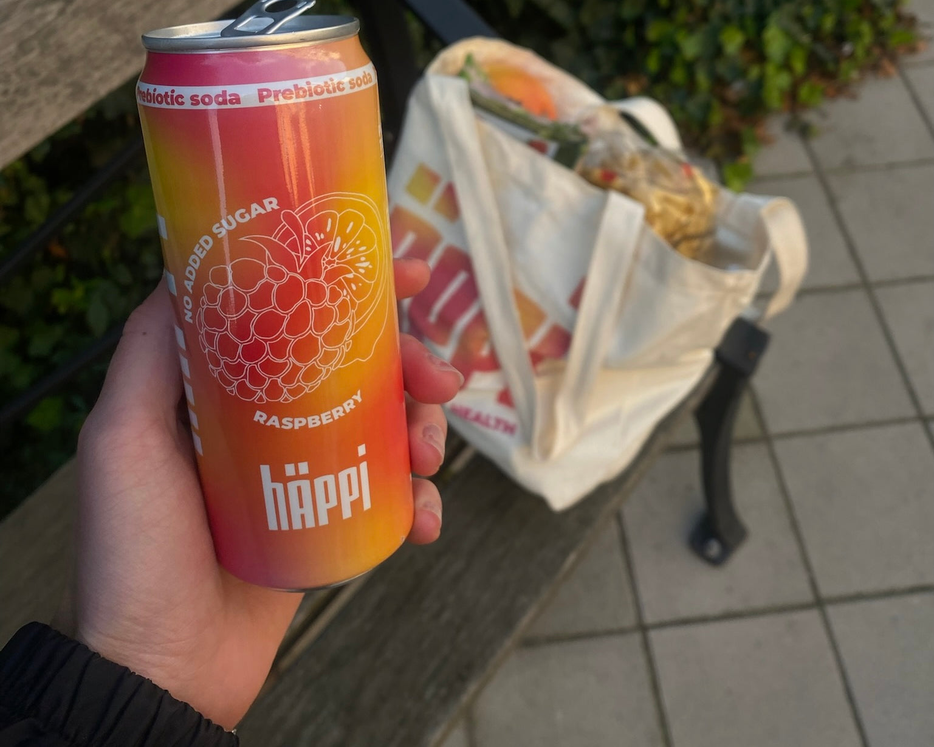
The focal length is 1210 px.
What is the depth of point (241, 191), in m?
0.295
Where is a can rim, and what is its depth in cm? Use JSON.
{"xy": [250, 41], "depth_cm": 29.0}
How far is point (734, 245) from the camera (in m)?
0.444
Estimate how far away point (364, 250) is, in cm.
31.1
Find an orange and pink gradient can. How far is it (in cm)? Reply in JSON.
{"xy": [281, 292], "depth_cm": 30.3}
